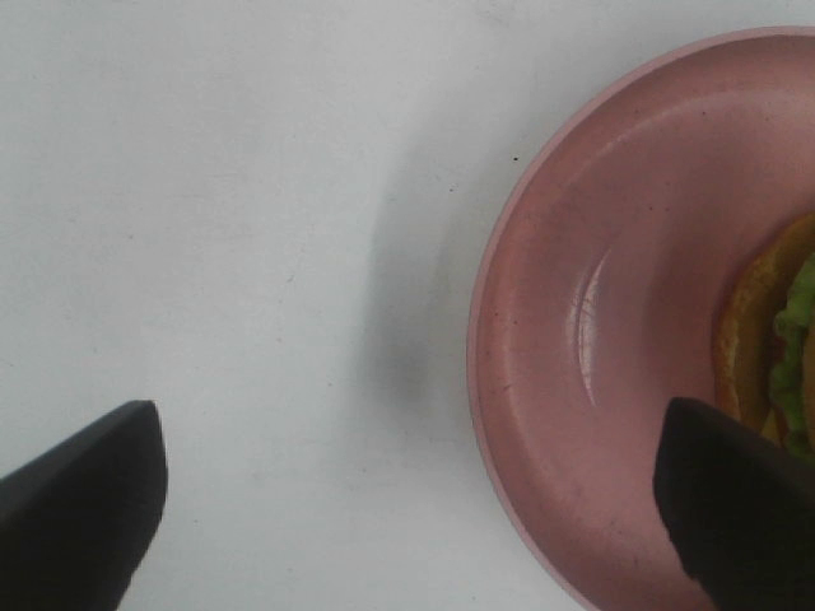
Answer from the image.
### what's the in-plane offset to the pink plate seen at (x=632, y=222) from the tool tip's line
3.2 inches right / 0.4 inches up

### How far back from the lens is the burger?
7.9 inches

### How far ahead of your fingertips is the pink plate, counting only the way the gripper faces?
4.6 inches

